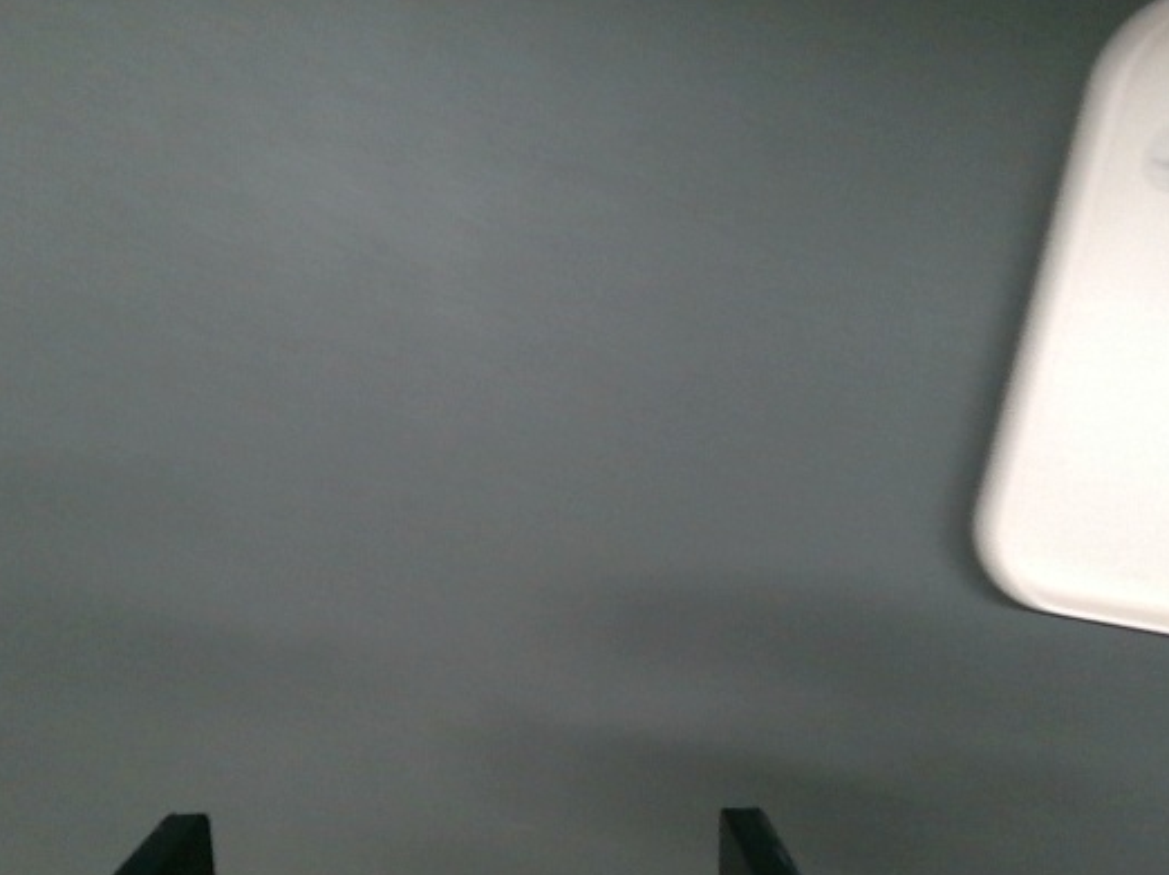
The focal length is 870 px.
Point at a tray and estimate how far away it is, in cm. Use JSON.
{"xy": [1134, 374], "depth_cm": 32.6}
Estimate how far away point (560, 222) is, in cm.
34.1
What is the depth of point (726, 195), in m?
0.333
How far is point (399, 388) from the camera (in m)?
0.360
